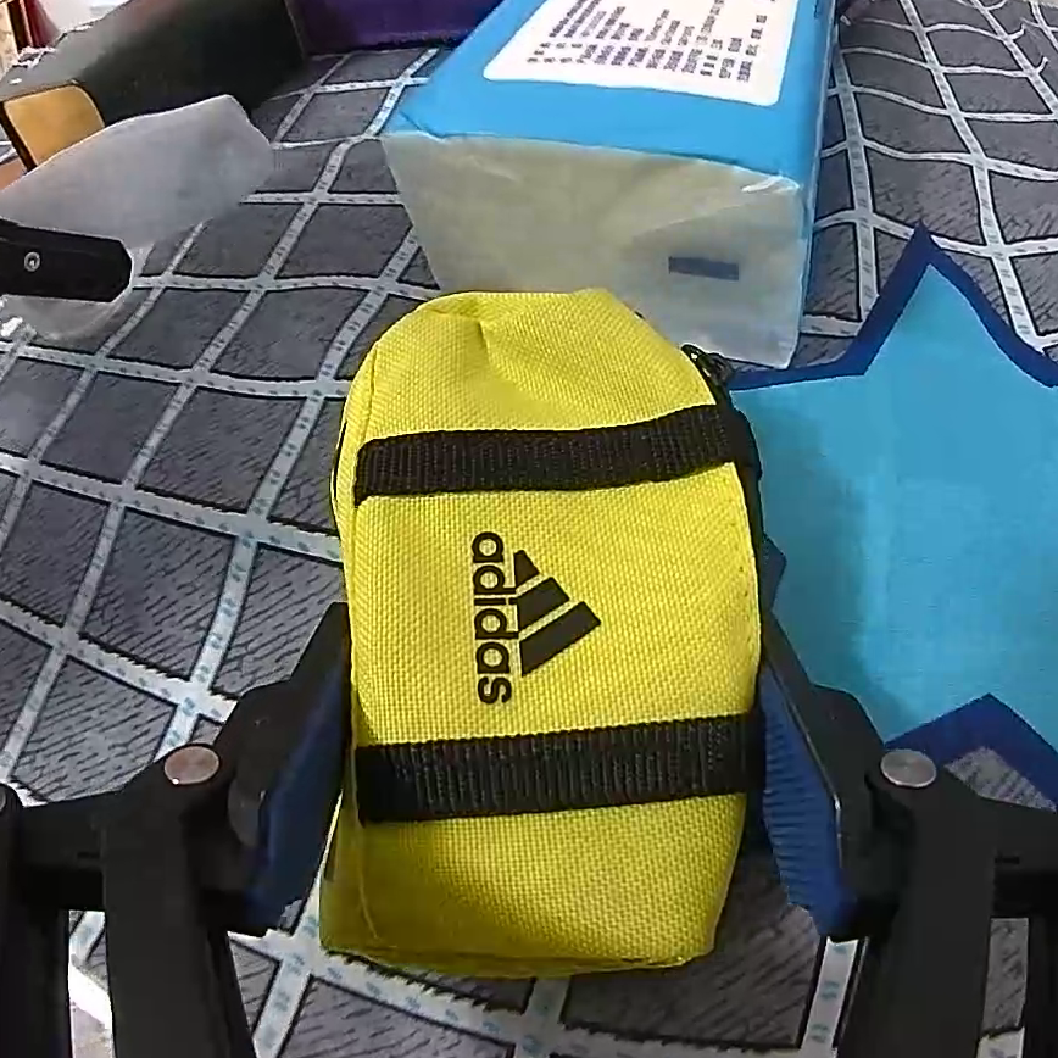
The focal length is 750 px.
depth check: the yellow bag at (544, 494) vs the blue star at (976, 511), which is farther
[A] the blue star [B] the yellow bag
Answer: [A] the blue star
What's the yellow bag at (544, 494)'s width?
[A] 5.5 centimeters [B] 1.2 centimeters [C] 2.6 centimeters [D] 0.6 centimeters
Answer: [A] 5.5 centimeters
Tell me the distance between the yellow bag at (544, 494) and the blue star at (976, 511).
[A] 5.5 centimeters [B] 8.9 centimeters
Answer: [B] 8.9 centimeters
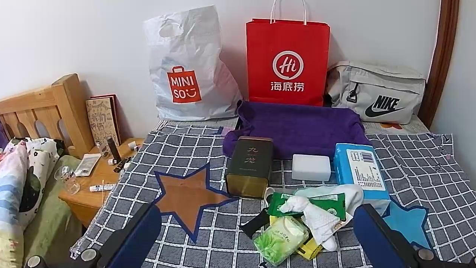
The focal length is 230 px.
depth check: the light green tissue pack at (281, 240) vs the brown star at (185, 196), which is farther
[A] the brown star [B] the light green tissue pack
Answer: [A] the brown star
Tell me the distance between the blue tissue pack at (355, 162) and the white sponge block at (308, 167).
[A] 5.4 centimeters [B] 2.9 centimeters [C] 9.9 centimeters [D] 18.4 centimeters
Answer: [C] 9.9 centimeters
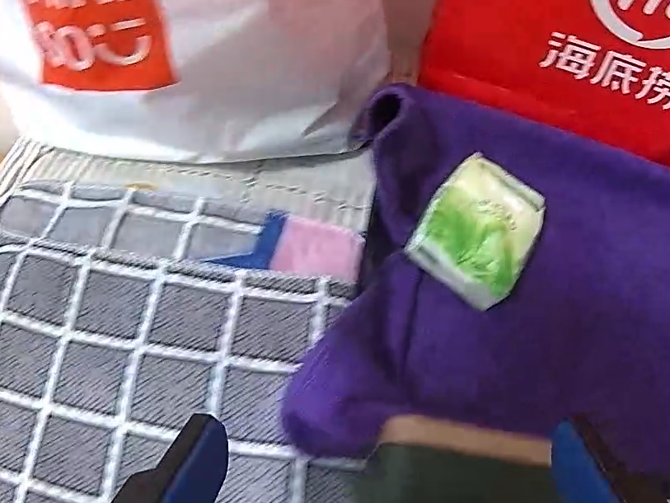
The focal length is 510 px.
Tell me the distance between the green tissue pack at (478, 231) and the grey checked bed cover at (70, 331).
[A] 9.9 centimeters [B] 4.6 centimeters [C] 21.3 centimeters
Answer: [C] 21.3 centimeters
